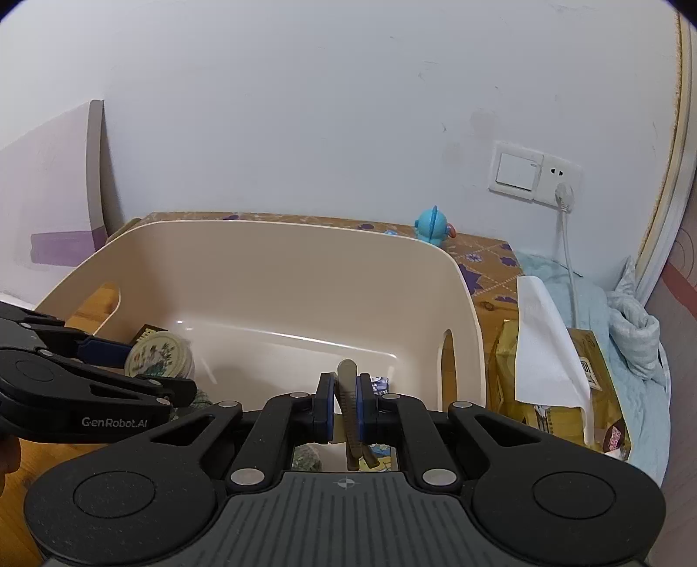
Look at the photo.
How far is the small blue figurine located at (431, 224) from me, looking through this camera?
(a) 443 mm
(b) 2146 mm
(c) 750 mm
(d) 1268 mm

a

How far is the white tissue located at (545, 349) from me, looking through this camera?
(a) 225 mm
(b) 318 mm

a

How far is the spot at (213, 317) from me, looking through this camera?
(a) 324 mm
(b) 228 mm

a

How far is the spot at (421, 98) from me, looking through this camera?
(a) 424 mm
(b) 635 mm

a

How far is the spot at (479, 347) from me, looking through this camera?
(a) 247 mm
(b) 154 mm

b

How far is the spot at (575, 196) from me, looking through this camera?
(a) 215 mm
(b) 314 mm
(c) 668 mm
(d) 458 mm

d

